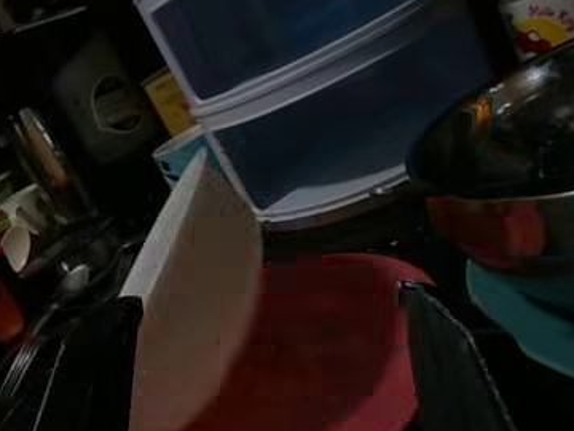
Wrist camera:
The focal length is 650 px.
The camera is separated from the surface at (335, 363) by 29.2 centimetres.
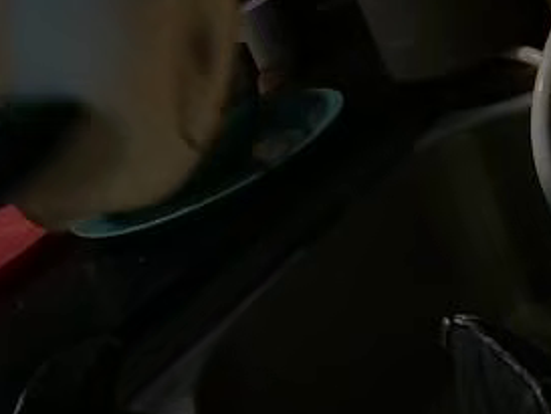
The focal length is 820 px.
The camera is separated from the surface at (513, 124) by 49.8 centimetres.
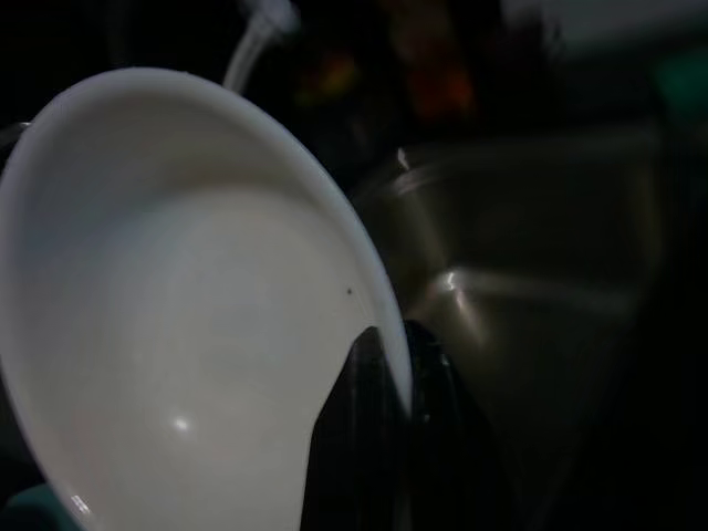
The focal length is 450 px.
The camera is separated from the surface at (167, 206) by 13.2 centimetres.
